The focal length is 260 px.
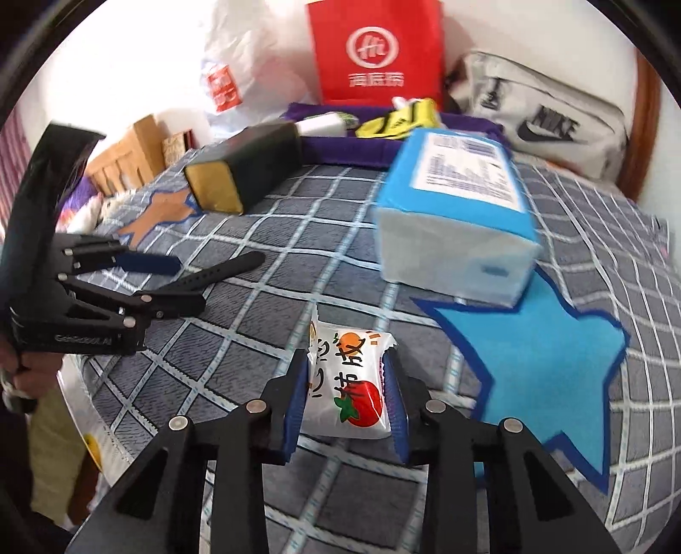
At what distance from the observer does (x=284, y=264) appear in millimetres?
184

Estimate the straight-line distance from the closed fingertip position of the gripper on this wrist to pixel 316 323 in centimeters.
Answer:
2.8

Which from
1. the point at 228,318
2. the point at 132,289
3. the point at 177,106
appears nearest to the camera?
the point at 228,318

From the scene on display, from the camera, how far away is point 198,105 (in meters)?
0.582

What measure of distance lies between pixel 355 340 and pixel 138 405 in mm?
147

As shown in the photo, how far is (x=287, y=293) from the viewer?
0.543 feet

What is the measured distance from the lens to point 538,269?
158 millimetres

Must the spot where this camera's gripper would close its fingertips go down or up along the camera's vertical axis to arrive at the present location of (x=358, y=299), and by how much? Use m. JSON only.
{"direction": "up", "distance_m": 0.031}

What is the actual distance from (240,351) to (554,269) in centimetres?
22.9

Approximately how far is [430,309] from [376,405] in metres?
0.066

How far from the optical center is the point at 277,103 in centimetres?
39.1

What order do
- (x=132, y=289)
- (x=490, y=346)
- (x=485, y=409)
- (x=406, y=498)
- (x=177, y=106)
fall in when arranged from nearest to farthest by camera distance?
(x=406, y=498) → (x=485, y=409) → (x=490, y=346) → (x=132, y=289) → (x=177, y=106)

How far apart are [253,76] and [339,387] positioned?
498 millimetres

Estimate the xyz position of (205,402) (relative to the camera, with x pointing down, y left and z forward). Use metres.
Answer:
(0.062, 0.078, 0.122)

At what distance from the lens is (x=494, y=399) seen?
107 mm

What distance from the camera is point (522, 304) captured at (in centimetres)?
14.0

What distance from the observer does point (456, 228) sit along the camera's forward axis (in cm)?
11.8

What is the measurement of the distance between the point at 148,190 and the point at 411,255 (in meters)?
0.474

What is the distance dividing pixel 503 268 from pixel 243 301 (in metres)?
0.160

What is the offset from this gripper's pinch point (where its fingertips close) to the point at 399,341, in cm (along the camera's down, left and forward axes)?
(-1.0, -2.7, 0.6)

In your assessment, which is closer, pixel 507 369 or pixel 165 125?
pixel 507 369

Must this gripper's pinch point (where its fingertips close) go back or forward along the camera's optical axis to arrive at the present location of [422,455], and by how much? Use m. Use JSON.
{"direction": "back", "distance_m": 0.068}

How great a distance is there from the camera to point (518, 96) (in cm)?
26.5

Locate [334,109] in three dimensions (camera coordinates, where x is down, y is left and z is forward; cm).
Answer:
(-34.2, 2.2, 41.1)

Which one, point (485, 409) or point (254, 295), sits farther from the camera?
point (254, 295)

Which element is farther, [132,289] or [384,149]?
[384,149]

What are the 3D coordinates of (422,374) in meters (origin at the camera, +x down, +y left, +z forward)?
(0.042, -0.038, 0.122)
